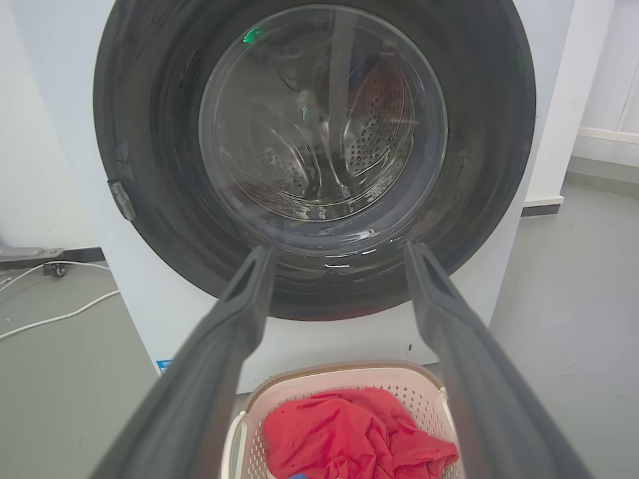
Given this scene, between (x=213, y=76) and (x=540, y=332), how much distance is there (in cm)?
83.5

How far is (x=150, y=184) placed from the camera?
1.266 feet

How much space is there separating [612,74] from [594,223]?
2.722 feet

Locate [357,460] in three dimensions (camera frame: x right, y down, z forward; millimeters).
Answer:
(51, 305, 448)

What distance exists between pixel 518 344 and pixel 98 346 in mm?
975

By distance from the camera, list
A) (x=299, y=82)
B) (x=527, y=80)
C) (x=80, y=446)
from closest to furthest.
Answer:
(x=527, y=80)
(x=299, y=82)
(x=80, y=446)

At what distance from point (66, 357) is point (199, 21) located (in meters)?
0.822

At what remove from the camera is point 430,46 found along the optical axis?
0.329 m

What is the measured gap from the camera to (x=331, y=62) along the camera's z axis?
371 millimetres

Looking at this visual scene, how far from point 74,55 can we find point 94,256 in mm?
955

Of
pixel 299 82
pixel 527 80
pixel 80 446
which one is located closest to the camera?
pixel 527 80

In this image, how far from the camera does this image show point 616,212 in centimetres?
115.3

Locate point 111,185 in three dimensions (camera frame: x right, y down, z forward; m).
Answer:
(-0.228, -0.060, 0.379)

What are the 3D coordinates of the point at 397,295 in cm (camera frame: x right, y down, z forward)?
(11.1, 8.0, 46.5)

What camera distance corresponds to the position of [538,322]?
0.748 meters

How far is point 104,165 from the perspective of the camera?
0.372 m

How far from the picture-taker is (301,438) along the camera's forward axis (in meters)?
0.475

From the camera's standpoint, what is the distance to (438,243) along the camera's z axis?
0.433 metres

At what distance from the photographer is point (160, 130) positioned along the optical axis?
367mm

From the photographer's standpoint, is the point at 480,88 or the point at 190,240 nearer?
the point at 480,88

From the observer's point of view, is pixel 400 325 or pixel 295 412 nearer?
pixel 295 412

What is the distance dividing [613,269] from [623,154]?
102.0 cm

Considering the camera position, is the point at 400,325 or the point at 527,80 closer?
the point at 527,80
